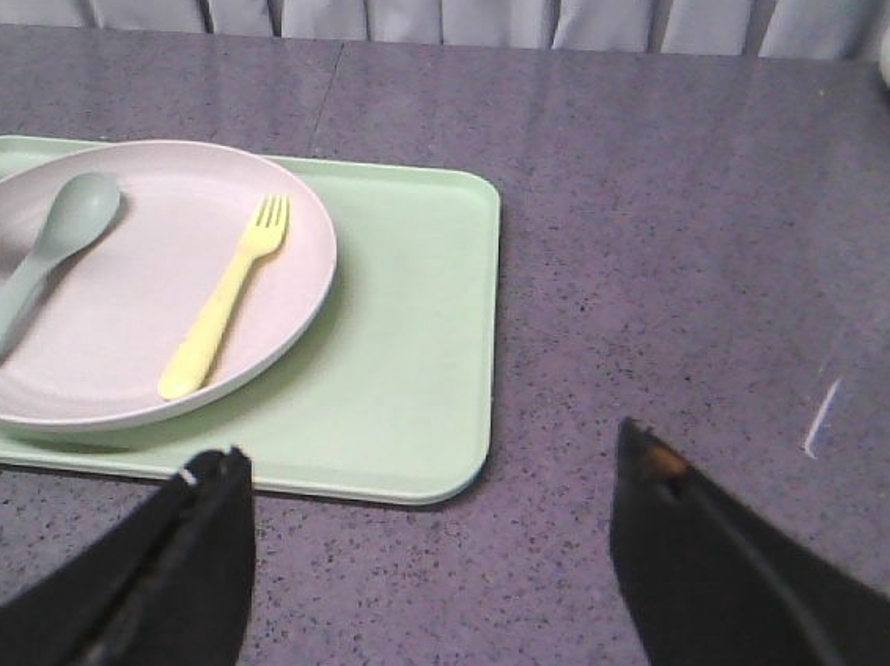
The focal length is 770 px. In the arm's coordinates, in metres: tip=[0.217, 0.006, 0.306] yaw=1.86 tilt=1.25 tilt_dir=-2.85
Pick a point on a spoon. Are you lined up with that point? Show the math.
Spoon: pixel (84, 208)
Going straight down, the gripper lands: below the picture
Offset right in the picture: about -0.217 m
Offset up in the picture: about 0.350 m
Picture right, in the arm's axes = (cos(yaw), sin(yaw)) = (cos(1.86), sin(1.86)) = (-0.285, 0.958)
Picture up, in the arm's axes = (-sin(yaw), cos(yaw)) = (-0.958, -0.285)
Move = offset right * picture right + offset up * picture up = -0.217 * (-0.285, 0.958) + 0.350 * (-0.958, -0.285) = (-0.273, -0.308) m
New position = tip + move = (0.217, 0.006) + (-0.273, -0.308) = (-0.056, -0.302) m
Length of the move = sqrt((-0.273)^2 + (-0.308)^2) = 0.412 m
Lined up (within 0.02 m)? 0.412 >= 0.02, so no
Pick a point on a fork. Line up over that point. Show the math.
Fork: pixel (186, 373)
Going straight down, the gripper lands: below the picture
Offset right in the picture: about -0.121 m
Offset up in the picture: about 0.205 m
Picture right, in the arm's axes = (cos(yaw), sin(yaw)) = (cos(1.86), sin(1.86)) = (-0.285, 0.958)
Picture up, in the arm's axes = (-sin(yaw), cos(yaw)) = (-0.958, -0.285)
Move = offset right * picture right + offset up * picture up = -0.121 * (-0.285, 0.958) + 0.205 * (-0.958, -0.285) = (-0.162, -0.174) m
New position = tip + move = (0.217, 0.006) + (-0.162, -0.174) = (0.055, -0.168) m
Length of the move = sqrt((-0.162)^2 + (-0.174)^2) = 0.238 m
Already lined up (within 0.02 m)? 0.238 >= 0.02, so no
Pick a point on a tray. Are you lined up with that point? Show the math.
Tray: pixel (375, 412)
Going straight down, the gripper lands: below the picture
Offset right in the picture: about -0.027 m
Offset up in the picture: about 0.187 m
Picture right, in the arm's axes = (cos(yaw), sin(yaw)) = (cos(1.86), sin(1.86)) = (-0.285, 0.958)
Picture up, in the arm's axes = (-sin(yaw), cos(yaw)) = (-0.958, -0.285)
Move = offset right * picture right + offset up * picture up = -0.027 * (-0.285, 0.958) + 0.187 * (-0.958, -0.285) = (-0.171, -0.079) m
New position = tip + move = (0.217, 0.006) + (-0.171, -0.079) = (0.046, -0.073) m
Length of the move = sqrt((-0.171)^2 + (-0.079)^2) = 0.188 m
Lined up (within 0.02 m)? 0.188 >= 0.02, so no
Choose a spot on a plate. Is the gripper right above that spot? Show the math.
Plate: pixel (106, 329)
Going straight down, the gripper lands: below the picture
Offset right in the picture: about -0.174 m
Offset up in the picture: about 0.245 m
Picture right, in the arm's axes = (cos(yaw), sin(yaw)) = (cos(1.86), sin(1.86)) = (-0.285, 0.958)
Picture up, in the arm's axes = (-sin(yaw), cos(yaw)) = (-0.958, -0.285)
Move = offset right * picture right + offset up * picture up = -0.174 * (-0.285, 0.958) + 0.245 * (-0.958, -0.285) = (-0.185, -0.237) m
New position = tip + move = (0.217, 0.006) + (-0.185, -0.237) = (0.032, -0.231) m
Length of the move = sqrt((-0.185)^2 + (-0.237)^2) = 0.301 m
Lined up (within 0.02 m)? 0.301 >= 0.02, so no
